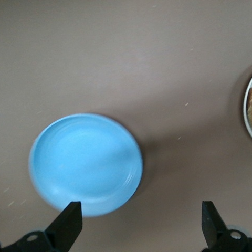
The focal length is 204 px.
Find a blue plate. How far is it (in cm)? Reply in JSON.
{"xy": [85, 162], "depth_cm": 38.4}
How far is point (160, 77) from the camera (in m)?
0.37
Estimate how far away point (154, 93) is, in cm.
37.4
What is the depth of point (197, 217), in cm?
43.8
